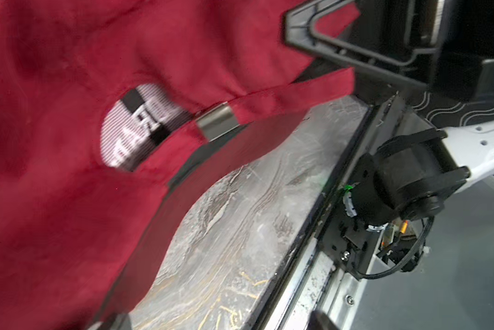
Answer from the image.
the silver buckle at x=218, y=120 alignment move from the tool axis	0.0 in to the left; 1.1 in up
horizontal and vertical end effector correction for the red cap at x=38, y=32	2.6 in to the left; 2.9 in up
gripper advance to level with the red cap at x=38, y=32	2.2 in
the silver buckle at x=218, y=120 ahead of fingertips along the gripper's axis	3.7 in
